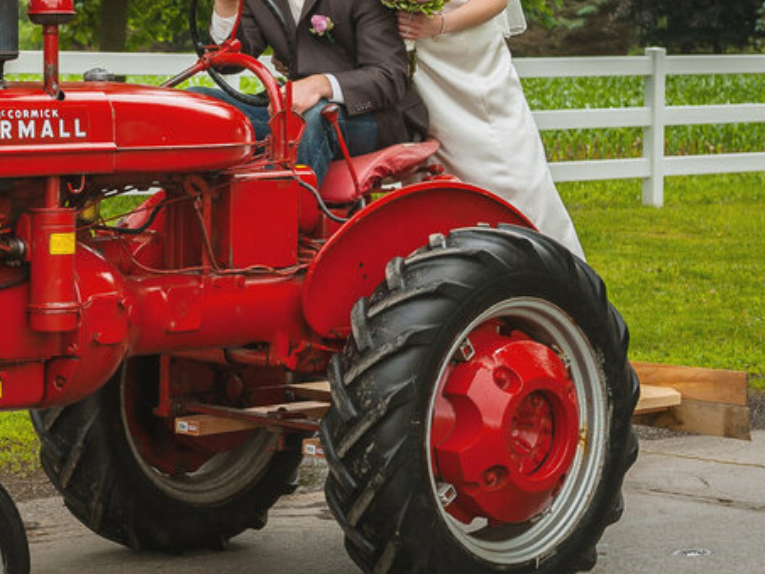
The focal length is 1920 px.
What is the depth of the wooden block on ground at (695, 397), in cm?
620.3
